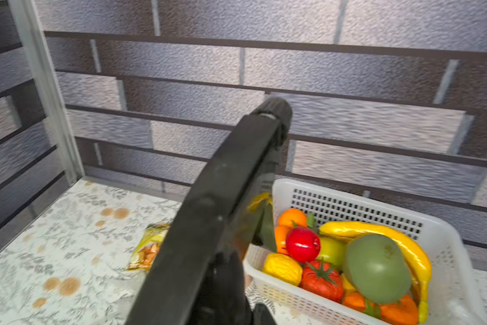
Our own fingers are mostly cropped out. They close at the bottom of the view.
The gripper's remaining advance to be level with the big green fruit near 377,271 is 256 mm.
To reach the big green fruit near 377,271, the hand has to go right.
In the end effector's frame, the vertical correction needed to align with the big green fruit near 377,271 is 250 mm down.
